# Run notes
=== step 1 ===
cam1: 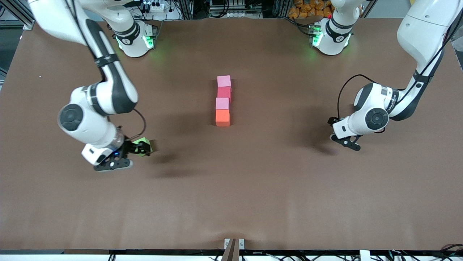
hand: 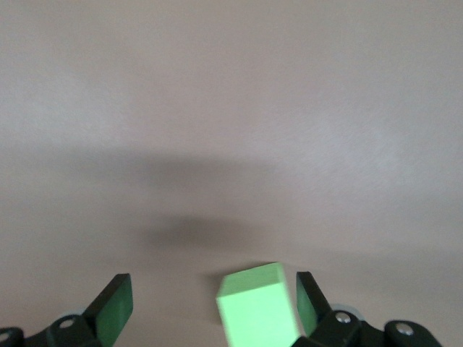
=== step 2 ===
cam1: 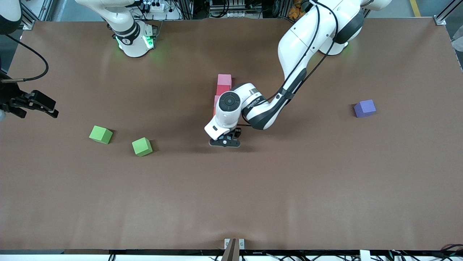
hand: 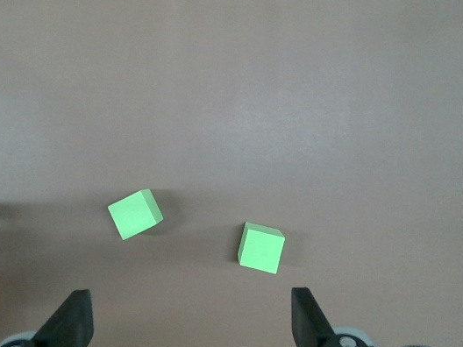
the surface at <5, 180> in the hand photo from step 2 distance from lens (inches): 22.6
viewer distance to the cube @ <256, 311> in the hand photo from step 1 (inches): 9.5
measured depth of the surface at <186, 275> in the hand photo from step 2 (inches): 23.4
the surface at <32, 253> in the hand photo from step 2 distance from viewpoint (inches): 22.9
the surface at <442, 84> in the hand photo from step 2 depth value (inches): 23.2
